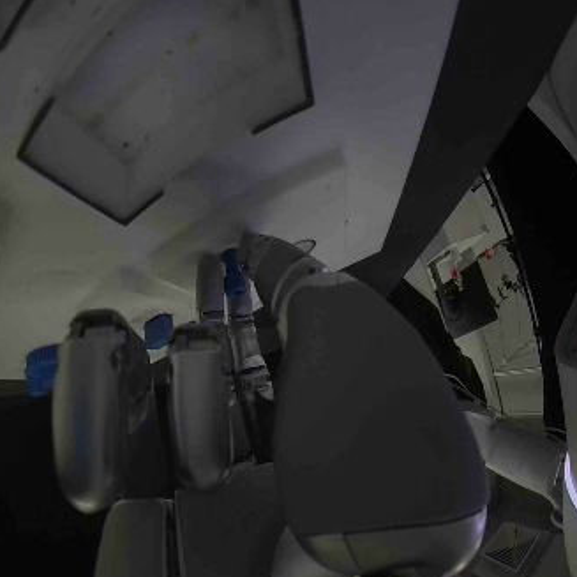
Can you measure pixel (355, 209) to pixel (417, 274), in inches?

approx 59.5 inches

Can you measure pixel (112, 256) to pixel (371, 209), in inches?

approx 6.5 inches

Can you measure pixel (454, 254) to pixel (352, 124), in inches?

approx 68.9 inches

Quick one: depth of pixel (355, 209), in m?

It's roughly 0.157 meters from the lens.

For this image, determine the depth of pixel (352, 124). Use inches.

About 3.5 inches.

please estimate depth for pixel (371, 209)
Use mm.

That's 165 millimeters.

